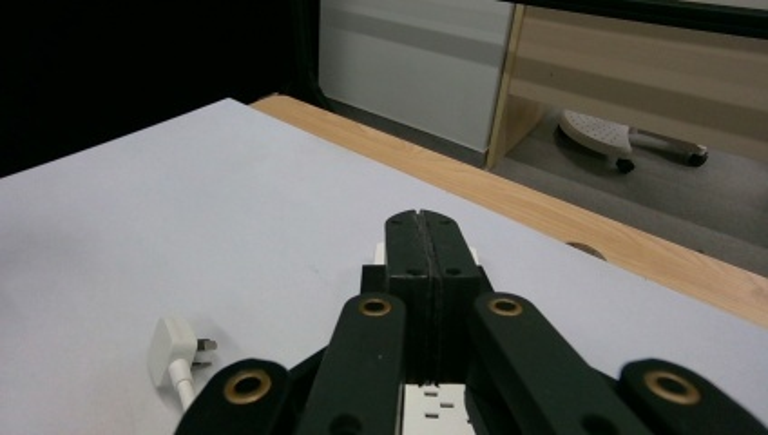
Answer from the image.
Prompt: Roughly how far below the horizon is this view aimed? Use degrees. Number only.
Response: 38

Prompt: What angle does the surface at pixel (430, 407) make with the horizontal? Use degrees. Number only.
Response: 2

